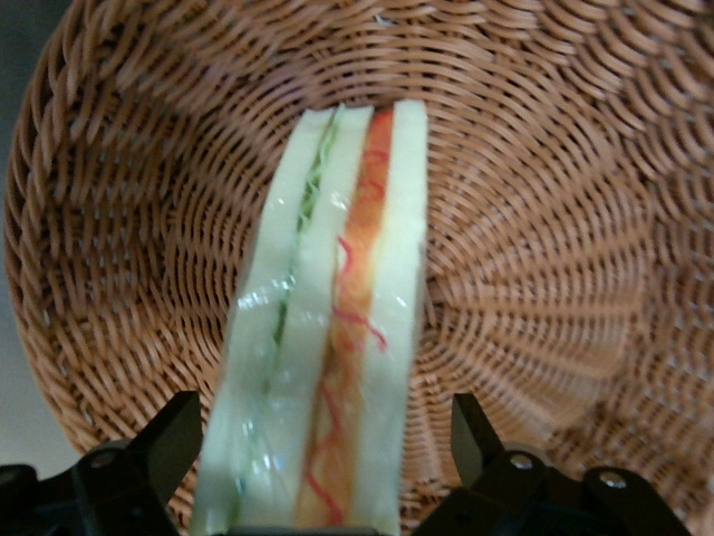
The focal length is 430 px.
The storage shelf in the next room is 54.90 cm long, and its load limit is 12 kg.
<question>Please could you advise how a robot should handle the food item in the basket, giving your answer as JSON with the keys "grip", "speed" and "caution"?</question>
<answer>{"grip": "gentle, from both sides", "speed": "slow", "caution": "avoid squashing the soft bread or tearing the clear wrapper"}</answer>
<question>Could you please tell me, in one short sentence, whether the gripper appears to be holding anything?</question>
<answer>The gripper's jaws are open on either side of the sandwich and do not appear to be gripping it.</answer>
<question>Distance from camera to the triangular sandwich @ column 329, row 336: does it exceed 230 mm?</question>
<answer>no</answer>
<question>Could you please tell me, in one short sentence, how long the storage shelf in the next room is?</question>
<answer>The storage shelf is 54.90 cm long.</answer>
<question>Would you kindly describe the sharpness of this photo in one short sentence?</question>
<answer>The photo is somewhat soft and slightly blurry.</answer>
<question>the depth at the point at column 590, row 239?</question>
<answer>173 mm</answer>
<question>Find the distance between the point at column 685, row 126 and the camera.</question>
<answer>145 mm</answer>
